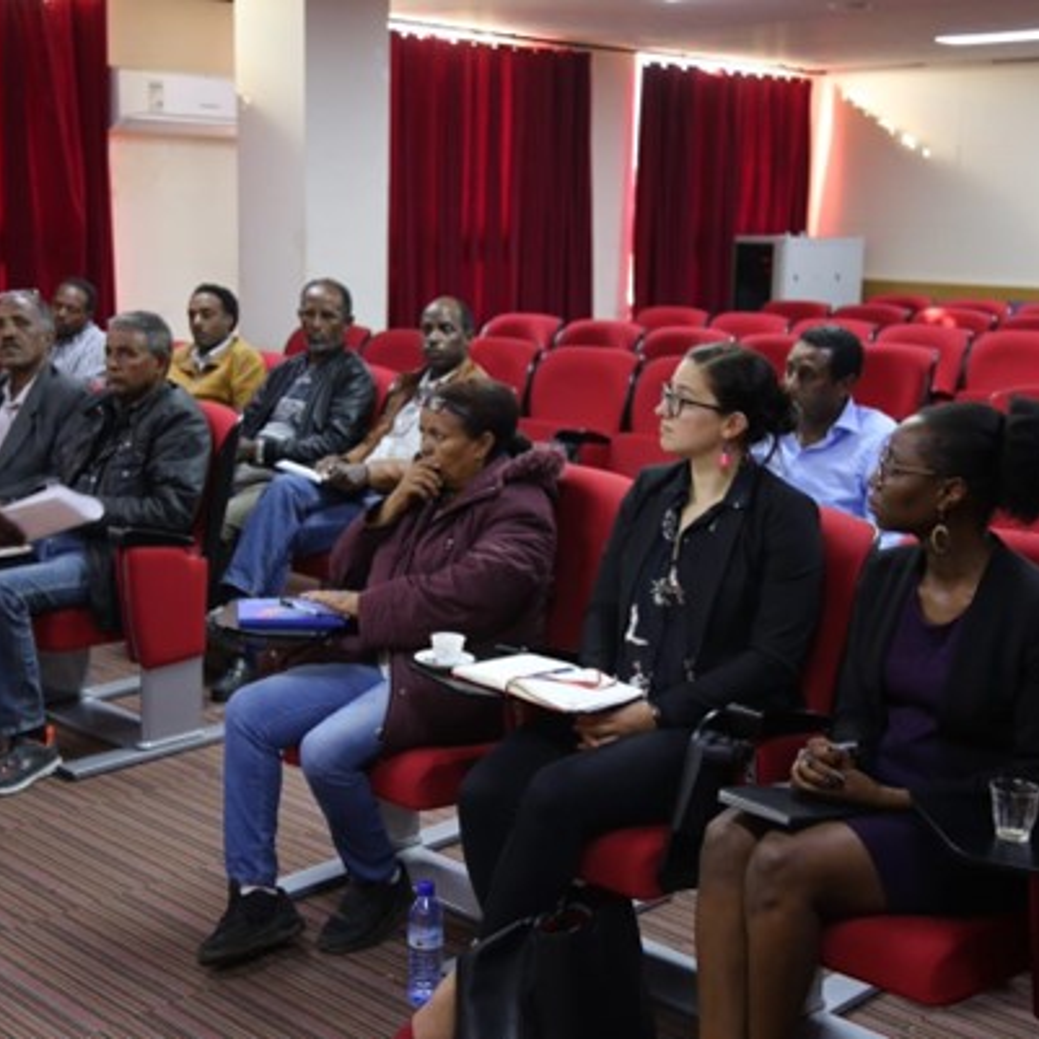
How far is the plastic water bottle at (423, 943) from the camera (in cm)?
287.7
